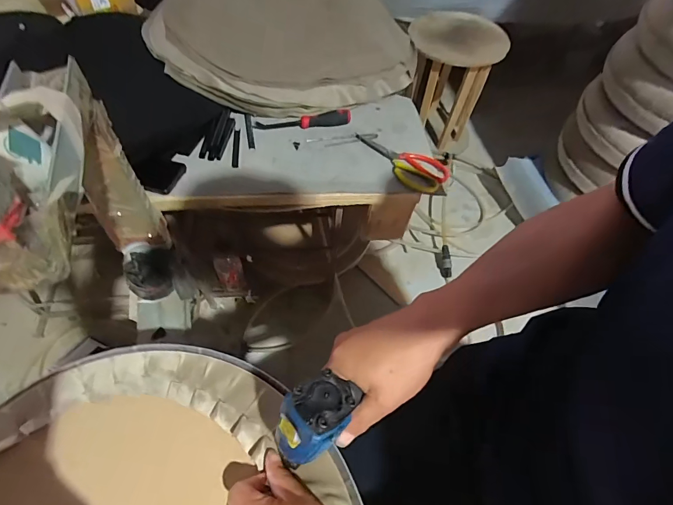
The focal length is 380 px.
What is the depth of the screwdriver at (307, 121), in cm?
79.0
